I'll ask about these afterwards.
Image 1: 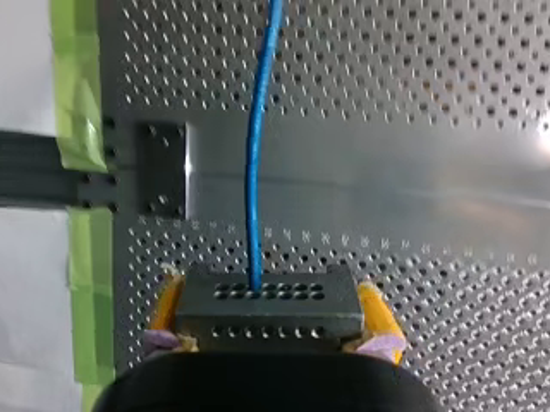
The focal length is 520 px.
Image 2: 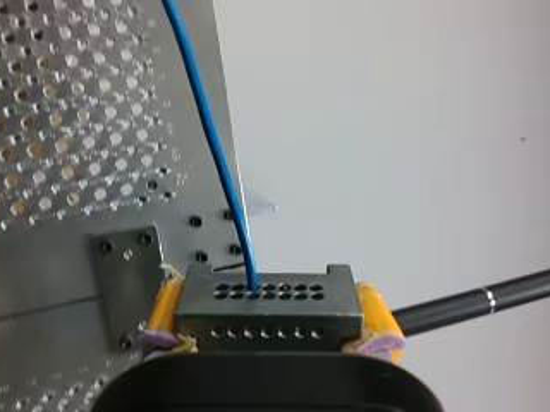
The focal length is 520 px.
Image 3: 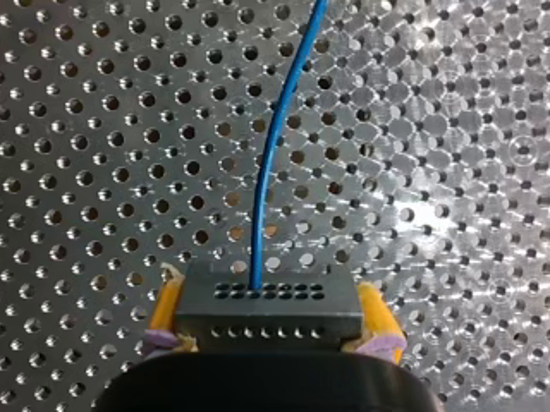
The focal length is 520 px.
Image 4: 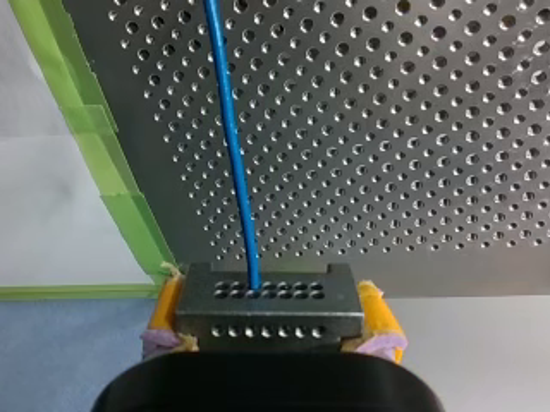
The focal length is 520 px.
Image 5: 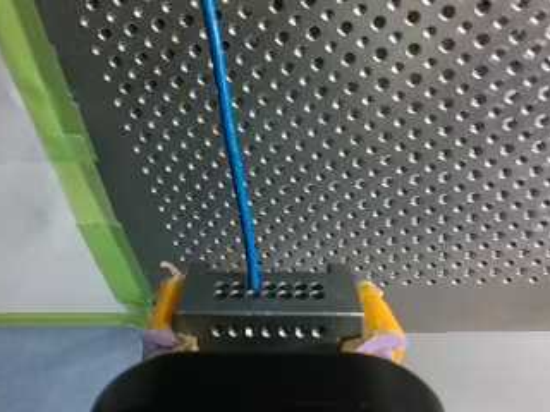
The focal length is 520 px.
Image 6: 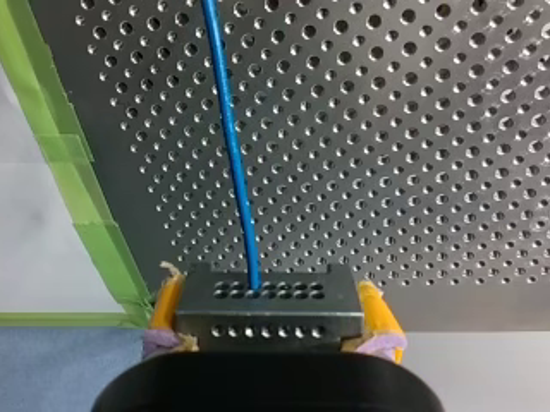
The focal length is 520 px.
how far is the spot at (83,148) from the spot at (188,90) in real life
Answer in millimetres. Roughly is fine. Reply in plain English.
That's roughly 108 mm.
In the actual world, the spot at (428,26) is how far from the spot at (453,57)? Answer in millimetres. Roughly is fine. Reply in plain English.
Somewhere around 26 mm.
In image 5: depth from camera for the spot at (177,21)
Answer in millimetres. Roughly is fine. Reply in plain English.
About 341 mm.
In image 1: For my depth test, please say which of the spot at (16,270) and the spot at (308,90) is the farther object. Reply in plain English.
The spot at (16,270), it's more distant.
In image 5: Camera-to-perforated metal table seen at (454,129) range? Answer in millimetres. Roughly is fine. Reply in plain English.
Maybe 360 mm.
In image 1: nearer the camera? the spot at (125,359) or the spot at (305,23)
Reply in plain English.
The spot at (305,23) is in front.
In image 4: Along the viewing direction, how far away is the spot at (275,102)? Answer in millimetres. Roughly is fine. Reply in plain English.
Approximately 382 mm.
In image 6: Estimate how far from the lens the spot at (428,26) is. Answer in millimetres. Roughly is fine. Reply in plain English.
Close to 321 mm.
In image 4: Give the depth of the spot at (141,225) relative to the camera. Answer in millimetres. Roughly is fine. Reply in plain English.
494 mm from the camera.
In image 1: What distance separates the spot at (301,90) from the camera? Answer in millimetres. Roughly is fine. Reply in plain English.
It's about 505 mm away.
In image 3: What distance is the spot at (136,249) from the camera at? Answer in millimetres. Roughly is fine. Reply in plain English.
I'd estimate 293 mm.
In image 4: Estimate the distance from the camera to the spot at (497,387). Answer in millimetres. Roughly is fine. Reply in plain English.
I'd say 586 mm.
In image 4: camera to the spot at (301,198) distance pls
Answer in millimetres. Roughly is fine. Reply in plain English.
I'd estimate 438 mm.
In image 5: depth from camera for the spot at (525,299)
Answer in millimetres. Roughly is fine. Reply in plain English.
That's 450 mm.
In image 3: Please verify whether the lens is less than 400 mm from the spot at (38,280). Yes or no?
yes
